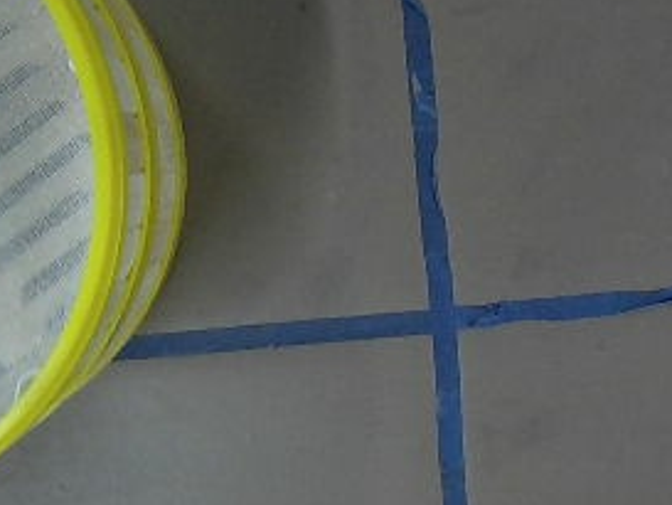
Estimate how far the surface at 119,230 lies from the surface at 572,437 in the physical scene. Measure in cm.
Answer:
21.7cm
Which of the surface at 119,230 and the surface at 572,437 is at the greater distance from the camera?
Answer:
the surface at 572,437
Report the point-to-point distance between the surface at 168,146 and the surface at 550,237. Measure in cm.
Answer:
15.2cm
